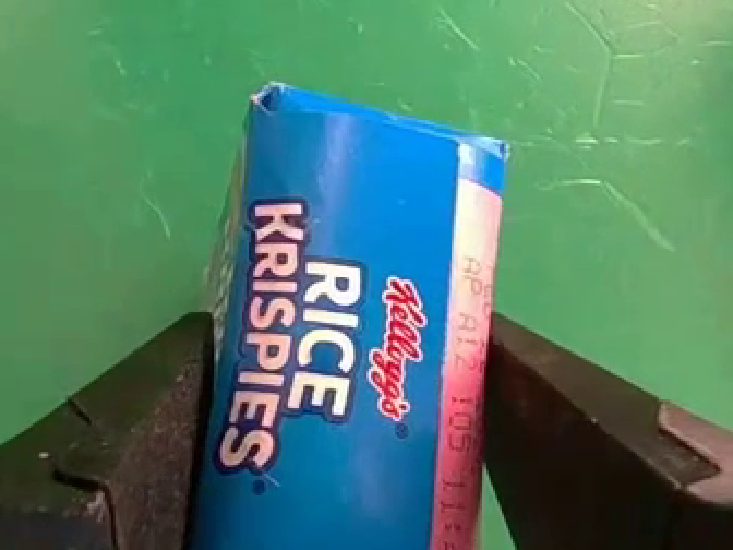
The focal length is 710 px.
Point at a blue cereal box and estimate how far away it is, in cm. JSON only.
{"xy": [341, 485], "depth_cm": 8.3}
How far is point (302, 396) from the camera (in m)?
0.085
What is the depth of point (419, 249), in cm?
9.1
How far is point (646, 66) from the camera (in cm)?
26.5
